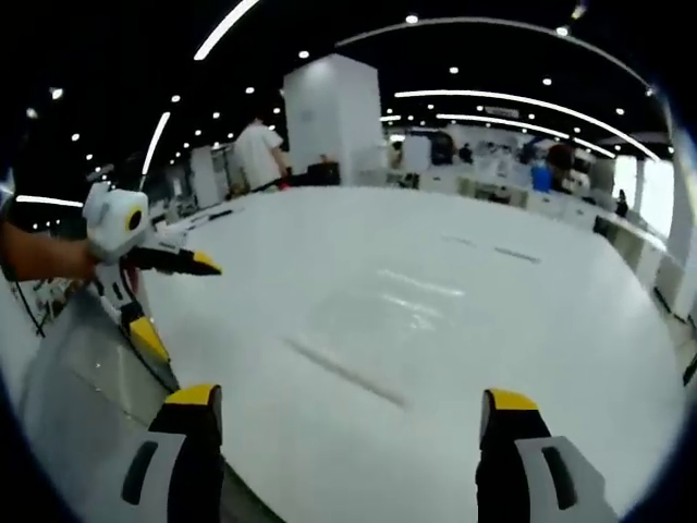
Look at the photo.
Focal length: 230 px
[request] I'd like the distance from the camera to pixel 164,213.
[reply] 3441 millimetres
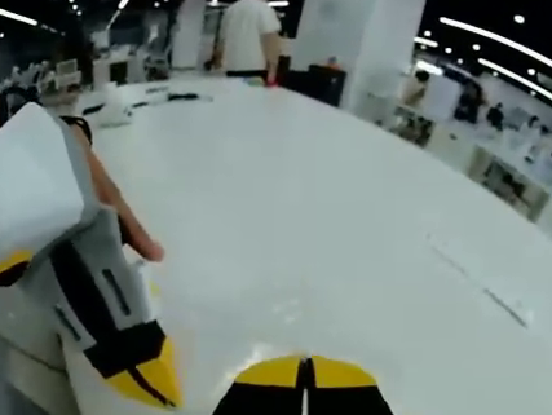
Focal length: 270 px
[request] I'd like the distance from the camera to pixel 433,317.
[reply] 313 millimetres
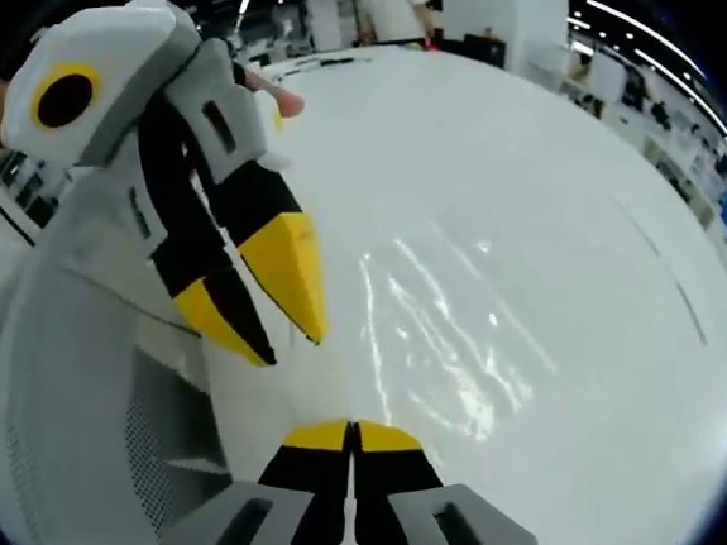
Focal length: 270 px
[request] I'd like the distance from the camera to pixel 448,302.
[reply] 201 millimetres
